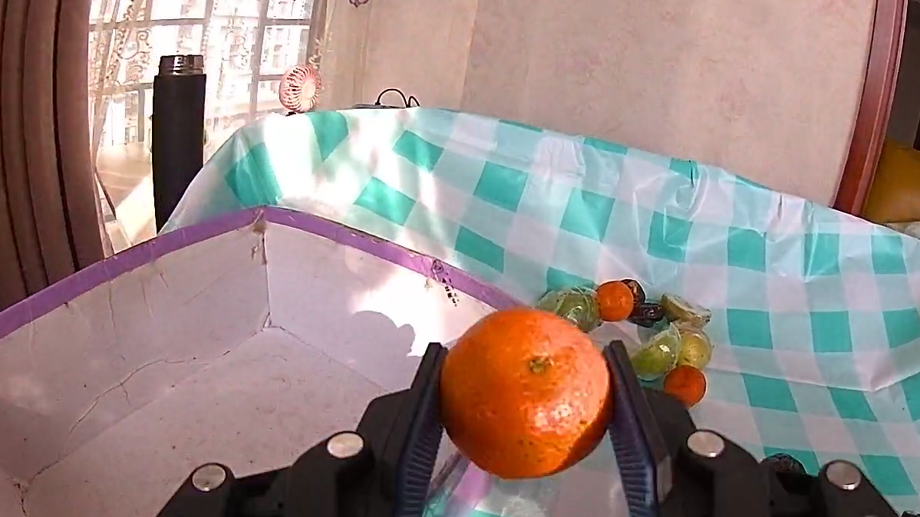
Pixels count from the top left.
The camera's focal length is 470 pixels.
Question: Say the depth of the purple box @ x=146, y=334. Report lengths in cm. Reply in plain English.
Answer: Relative to the camera, the purple box @ x=146, y=334 sits at a depth of 25.5 centimetres.

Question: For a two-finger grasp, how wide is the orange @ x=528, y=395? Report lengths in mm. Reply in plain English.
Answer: In reality, the orange @ x=528, y=395 is 39 millimetres wide.

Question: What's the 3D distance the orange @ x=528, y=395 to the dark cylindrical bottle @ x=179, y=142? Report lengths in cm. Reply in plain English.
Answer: The 3D distance between the orange @ x=528, y=395 and the dark cylindrical bottle @ x=179, y=142 comes to 50.4 centimetres.

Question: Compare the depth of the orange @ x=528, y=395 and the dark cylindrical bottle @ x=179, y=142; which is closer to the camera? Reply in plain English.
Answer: Of the two, the orange @ x=528, y=395 and the dark cylindrical bottle @ x=179, y=142, the one nearest the camera is the orange.

